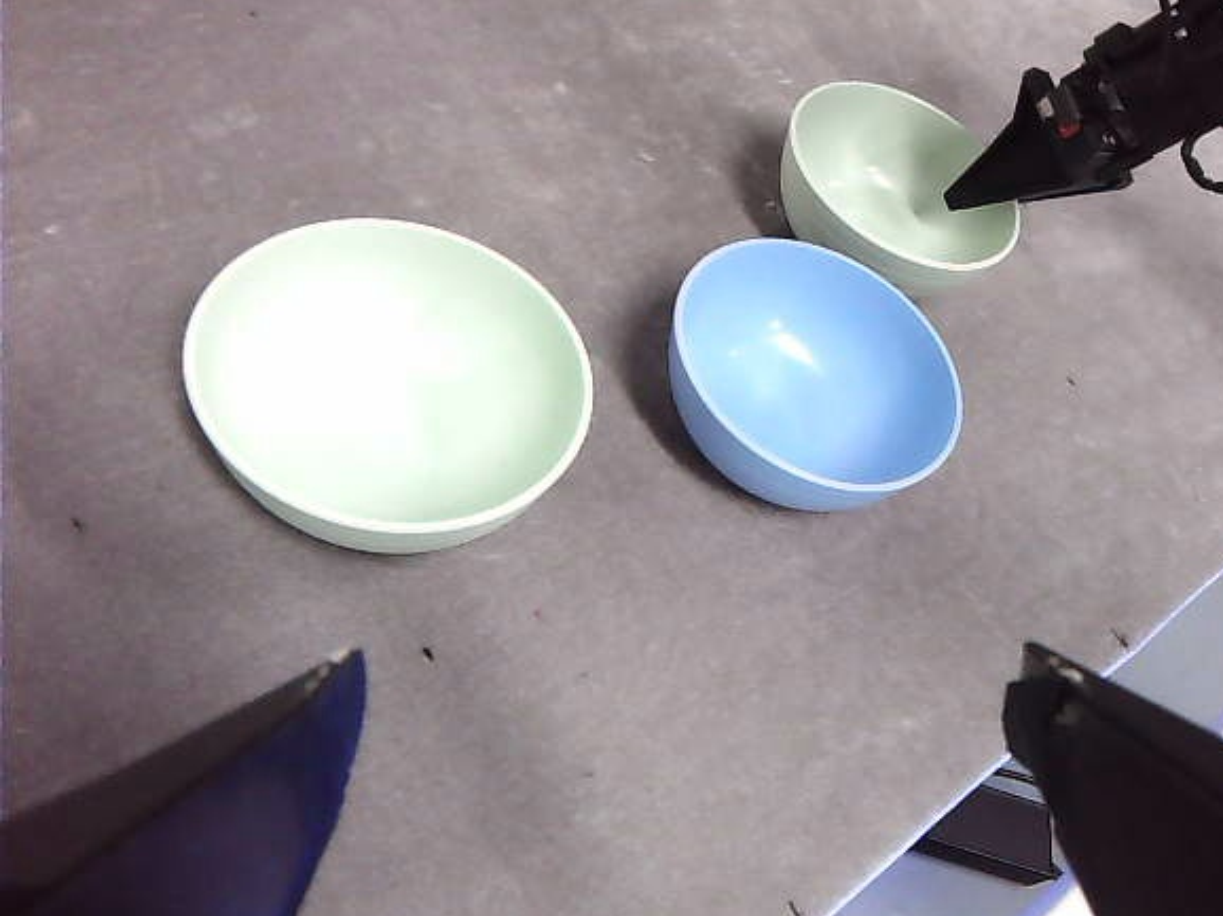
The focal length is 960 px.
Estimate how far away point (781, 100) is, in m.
0.613
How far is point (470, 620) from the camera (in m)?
0.361
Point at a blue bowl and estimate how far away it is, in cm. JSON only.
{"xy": [815, 383], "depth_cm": 47.3}
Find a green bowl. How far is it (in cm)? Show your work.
Pixel: (388, 383)
Opposite edges: (255, 248), (520, 513)
Apparent size = √((520 − 255)² + (513 − 248)²) = 375 px
Physical size ≈ 13.8 cm
Depth = focal length × physical size / apparent size = 960 × 13.8 / 375 = 35.3 cm
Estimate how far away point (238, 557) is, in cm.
34.5
